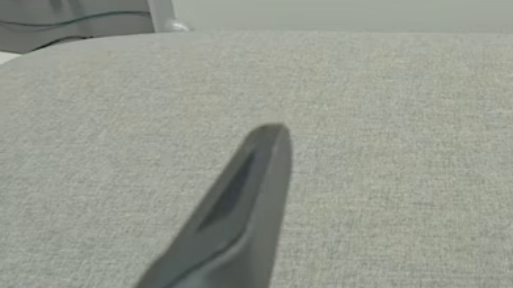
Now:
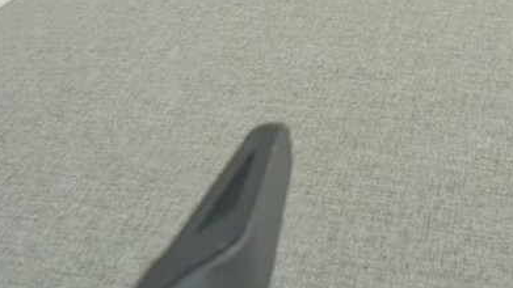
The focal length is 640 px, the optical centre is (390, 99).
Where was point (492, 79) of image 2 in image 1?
[382, 131]
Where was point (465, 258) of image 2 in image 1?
[361, 278]
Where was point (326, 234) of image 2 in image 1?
hidden
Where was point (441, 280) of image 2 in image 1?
out of view
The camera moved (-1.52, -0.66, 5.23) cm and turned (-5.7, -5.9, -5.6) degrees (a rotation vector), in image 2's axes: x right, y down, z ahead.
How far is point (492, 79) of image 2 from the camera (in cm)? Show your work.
Same point in image 1: (382, 131)
Lens distortion: small
Corrected for the turn = (382, 131) rotated by (5.7, 5.9, 5.6) degrees = (448, 70)
Parallax in x = 448 - 492 = -44 px
Pixels from centre = 448 - 390 = 58 px
Depth = (focal length * move right - pixels from centre * move ahead) / parallax = (640 * (-1.52) - 58 * 5.23) / (-44) = (-972.8 - 303.34) / (-44) = -1276.14 / (-44) = 29.0 cm
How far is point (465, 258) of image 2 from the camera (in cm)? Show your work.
Same point in image 1: (361, 278)
Lens distortion: small
Corrected for the turn = (361, 278) rotated by (5.7, 5.9, 5.6) degrees = (413, 211)
Parallax in x = 413 - 465 = -52 px
Pixels from centre = 413 - 390 = 23 px
Depth = (focal length * move right - pixels from centre * move ahead) / parallax = (640 * (-1.52) - 23 * 5.23) / (-52) = (-972.8 - 120.29) / (-52) = -1093.09 / (-52) = 21.0 cm
